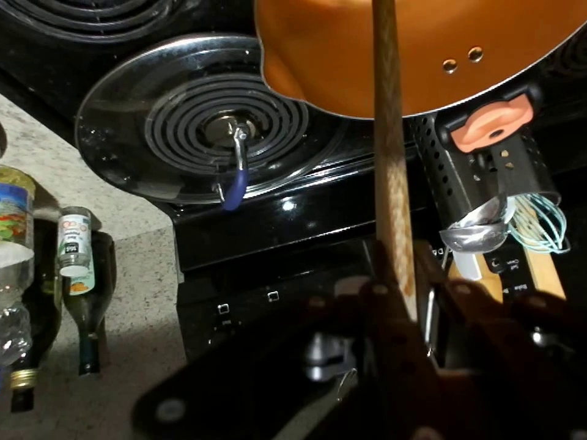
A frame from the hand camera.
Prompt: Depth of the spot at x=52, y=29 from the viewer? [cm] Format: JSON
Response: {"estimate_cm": 36.6}

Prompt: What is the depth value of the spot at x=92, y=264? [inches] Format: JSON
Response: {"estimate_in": 30.9}

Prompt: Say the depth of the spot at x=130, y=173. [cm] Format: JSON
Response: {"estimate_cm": 56.5}

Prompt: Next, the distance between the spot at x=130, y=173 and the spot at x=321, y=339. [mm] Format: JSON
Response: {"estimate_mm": 501}

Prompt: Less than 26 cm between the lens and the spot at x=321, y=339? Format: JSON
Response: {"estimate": true}

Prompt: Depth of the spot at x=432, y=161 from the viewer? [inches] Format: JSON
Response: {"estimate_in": 18.9}

